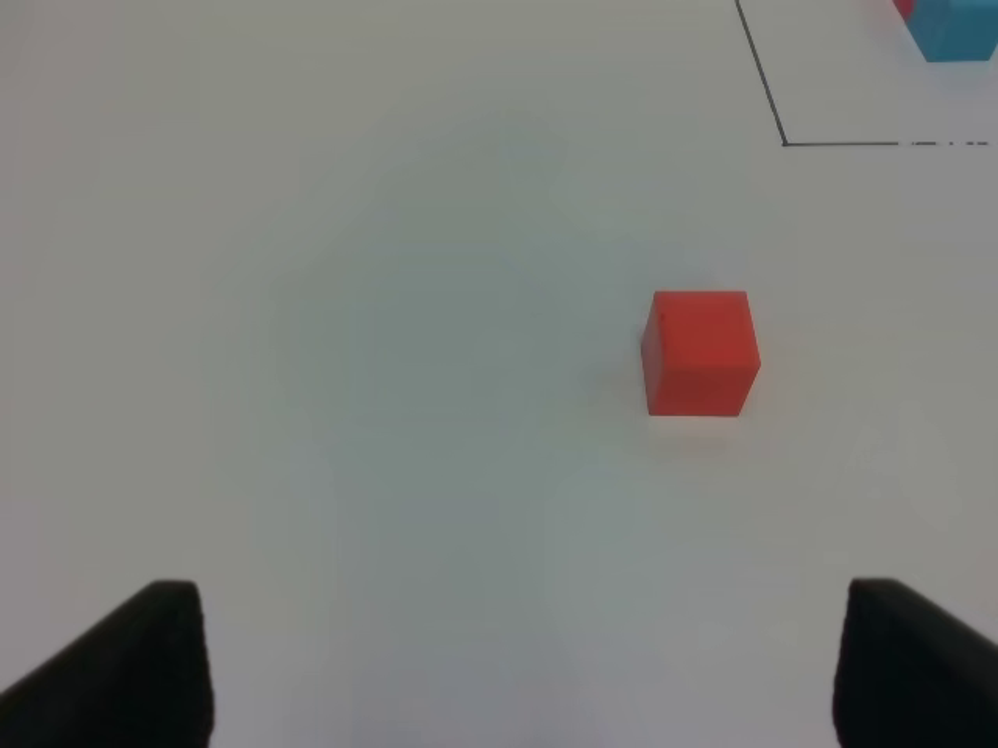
Projected onto the approach axis, the distance from the fingertips to the red cube comes to twenty-six centimetres.
Centering the tool tip on the red cube calls for a sideways translation of eight centimetres to the right.
